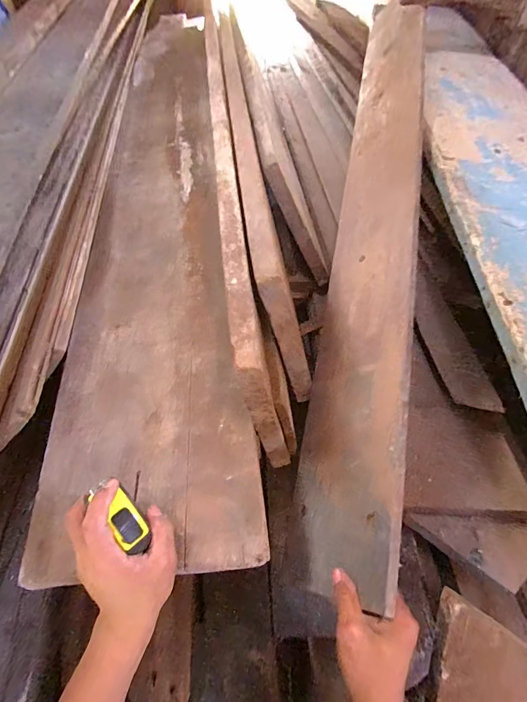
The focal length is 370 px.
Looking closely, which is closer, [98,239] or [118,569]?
[118,569]

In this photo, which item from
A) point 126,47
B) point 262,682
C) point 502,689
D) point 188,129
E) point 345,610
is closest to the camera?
point 345,610

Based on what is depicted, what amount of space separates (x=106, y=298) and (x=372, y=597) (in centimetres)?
60.1

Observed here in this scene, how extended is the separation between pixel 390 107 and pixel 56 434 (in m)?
0.954

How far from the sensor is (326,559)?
44.6cm

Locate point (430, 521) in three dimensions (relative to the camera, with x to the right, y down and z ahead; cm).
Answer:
(28.2, 29.2, 60.8)

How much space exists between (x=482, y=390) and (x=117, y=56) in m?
1.578

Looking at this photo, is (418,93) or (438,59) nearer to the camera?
(418,93)

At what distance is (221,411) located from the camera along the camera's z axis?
1.637 feet

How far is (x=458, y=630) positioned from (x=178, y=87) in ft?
4.818

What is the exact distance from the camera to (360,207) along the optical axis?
0.790m

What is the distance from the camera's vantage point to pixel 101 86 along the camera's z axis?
3.975ft

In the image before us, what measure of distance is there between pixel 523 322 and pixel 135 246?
26.01 inches

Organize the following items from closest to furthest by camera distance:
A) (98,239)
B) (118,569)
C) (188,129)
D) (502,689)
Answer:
(118,569) < (502,689) < (98,239) < (188,129)

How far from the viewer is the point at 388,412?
1.596ft

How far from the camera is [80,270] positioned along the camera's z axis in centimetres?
63.8

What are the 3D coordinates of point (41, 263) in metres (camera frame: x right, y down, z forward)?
(-0.425, -0.161, 0.710)

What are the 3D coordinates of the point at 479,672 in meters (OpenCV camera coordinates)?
(0.248, 0.370, 0.395)

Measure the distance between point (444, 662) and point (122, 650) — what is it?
34.4 cm

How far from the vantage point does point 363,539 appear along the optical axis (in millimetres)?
421

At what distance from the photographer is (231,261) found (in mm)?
497

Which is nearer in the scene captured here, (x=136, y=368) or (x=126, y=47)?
(x=136, y=368)

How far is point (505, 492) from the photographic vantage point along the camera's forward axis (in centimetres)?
61.5
